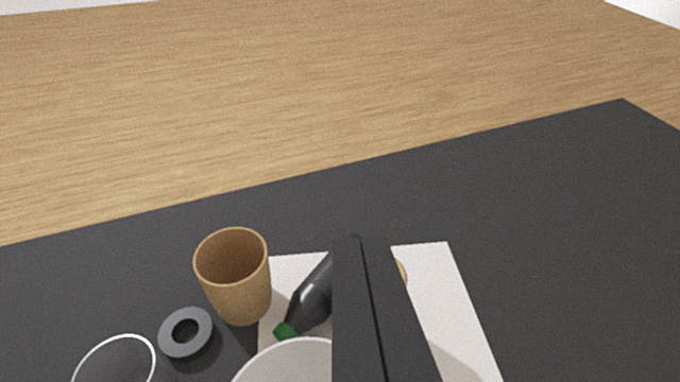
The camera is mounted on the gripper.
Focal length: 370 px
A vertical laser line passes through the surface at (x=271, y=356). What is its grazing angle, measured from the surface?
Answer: about 11°
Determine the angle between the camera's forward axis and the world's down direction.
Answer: about 45°
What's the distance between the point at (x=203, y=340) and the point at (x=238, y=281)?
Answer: about 8.9cm
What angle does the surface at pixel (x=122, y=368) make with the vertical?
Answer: about 1°
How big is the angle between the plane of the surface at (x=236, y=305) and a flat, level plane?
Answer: about 88°
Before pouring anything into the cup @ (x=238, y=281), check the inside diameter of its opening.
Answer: about 7.7cm
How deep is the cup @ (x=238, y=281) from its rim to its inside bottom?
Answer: about 9.9cm
